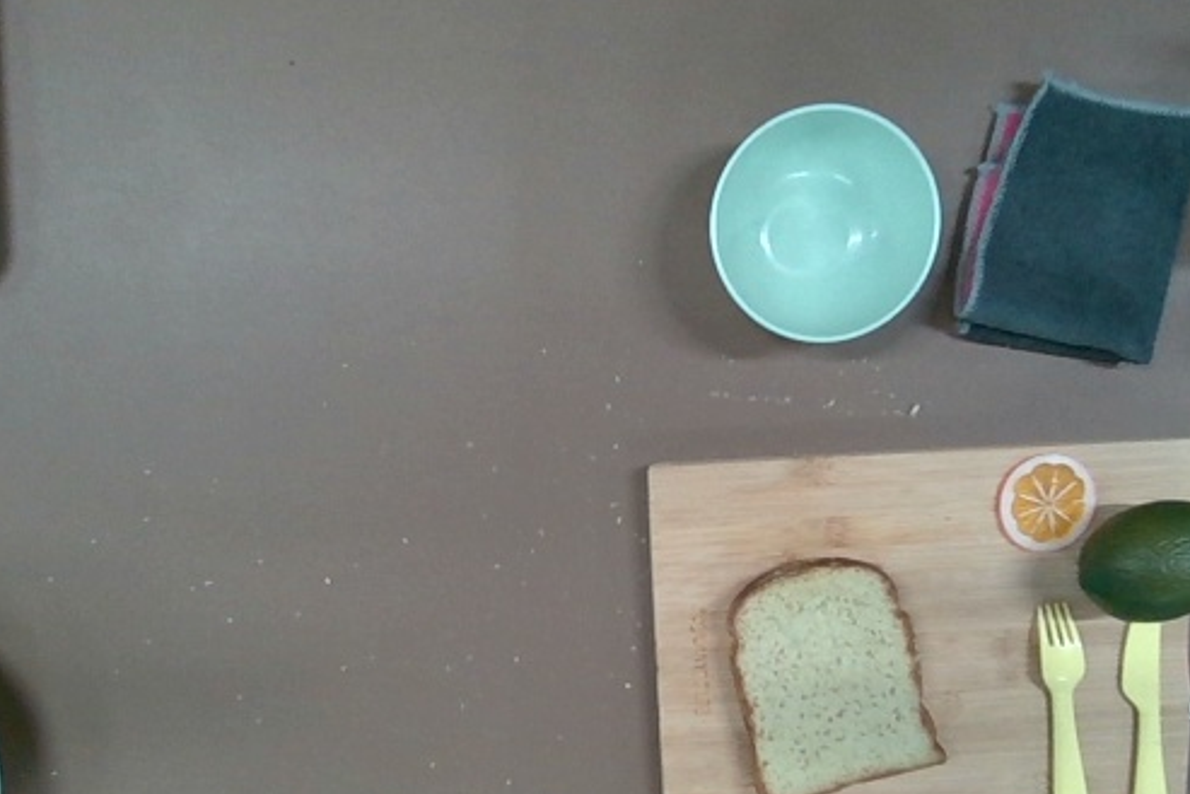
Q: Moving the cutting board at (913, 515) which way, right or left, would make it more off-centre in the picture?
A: right
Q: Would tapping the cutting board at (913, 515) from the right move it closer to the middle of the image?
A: yes
